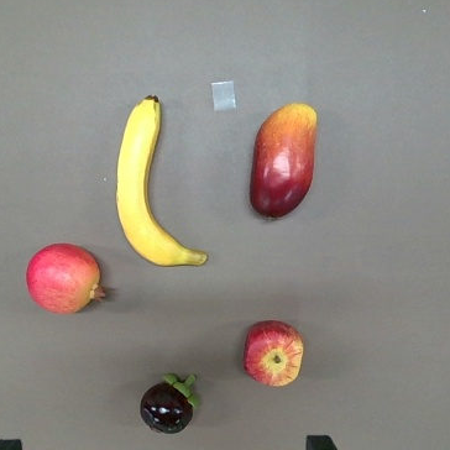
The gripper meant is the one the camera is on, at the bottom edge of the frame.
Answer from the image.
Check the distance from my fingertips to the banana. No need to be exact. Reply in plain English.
The separation between the fingertips and the banana measures 39 centimeters.
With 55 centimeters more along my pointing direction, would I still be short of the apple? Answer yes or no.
no
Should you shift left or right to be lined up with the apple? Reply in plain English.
Aligning the TCP with the apple requires a shift to the right.
